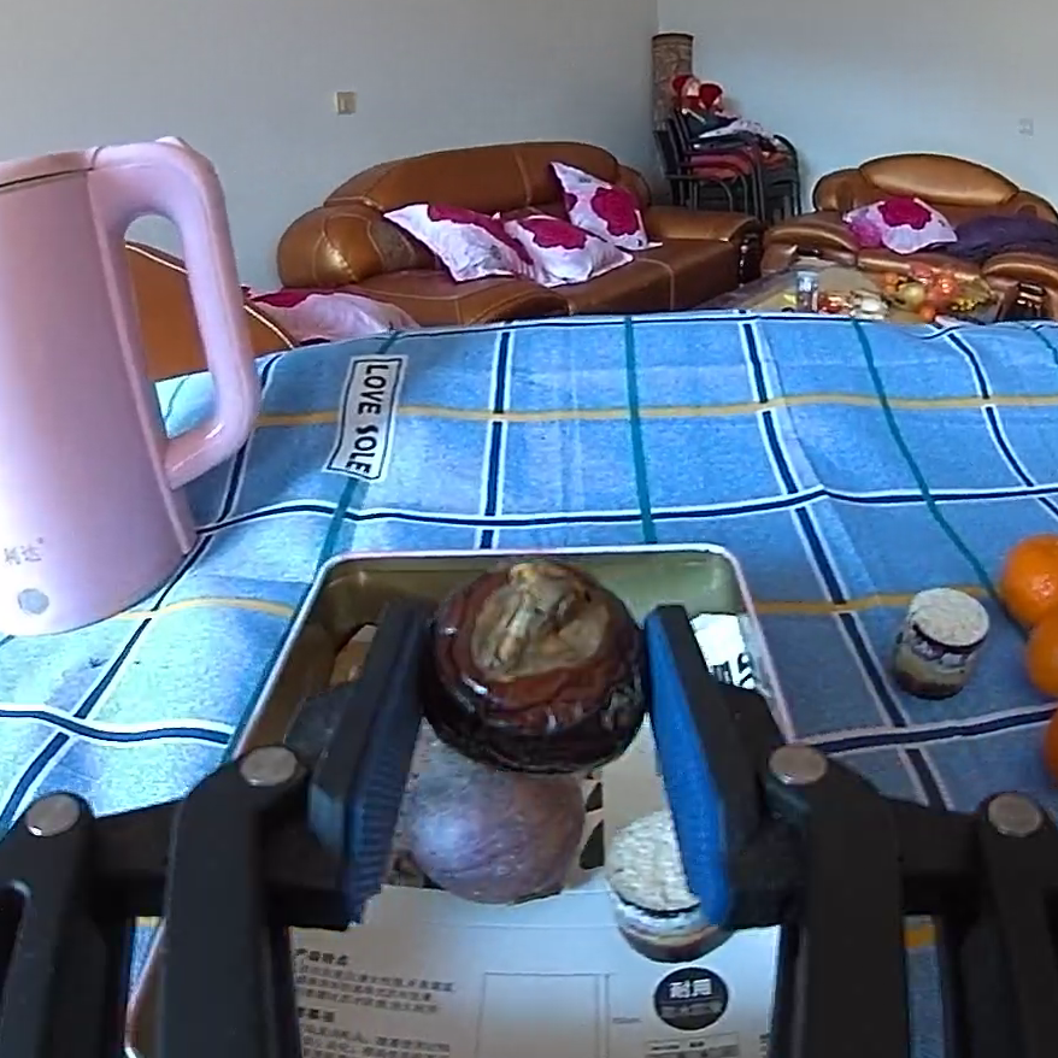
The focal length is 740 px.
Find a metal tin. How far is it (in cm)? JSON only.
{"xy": [946, 624], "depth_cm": 22.9}
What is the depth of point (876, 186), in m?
3.384
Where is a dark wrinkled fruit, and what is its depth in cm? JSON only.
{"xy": [530, 683], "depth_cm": 10.4}
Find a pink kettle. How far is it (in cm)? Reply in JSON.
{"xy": [56, 471], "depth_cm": 27.9}
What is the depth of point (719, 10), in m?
3.851
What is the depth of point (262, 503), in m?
0.380
